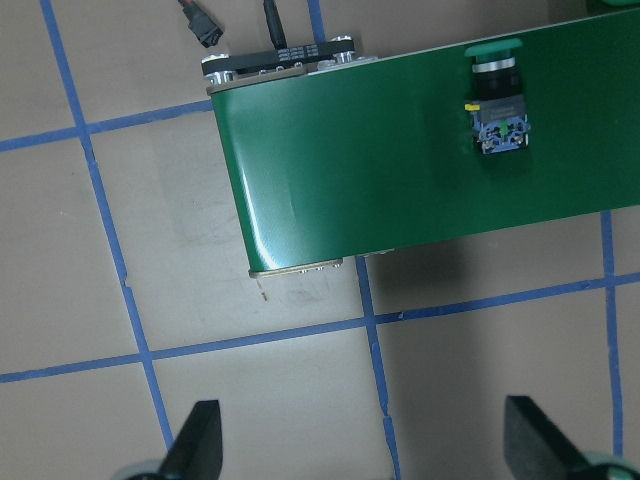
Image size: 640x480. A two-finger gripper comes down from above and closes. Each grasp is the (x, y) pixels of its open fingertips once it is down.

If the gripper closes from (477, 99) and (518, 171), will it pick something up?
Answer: No

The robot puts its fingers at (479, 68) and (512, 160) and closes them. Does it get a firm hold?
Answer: No

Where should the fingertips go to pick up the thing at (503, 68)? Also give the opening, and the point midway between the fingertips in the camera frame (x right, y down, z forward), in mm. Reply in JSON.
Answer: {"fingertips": [[453, 101], [536, 94]], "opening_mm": 64, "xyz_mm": [132, -111, 356]}

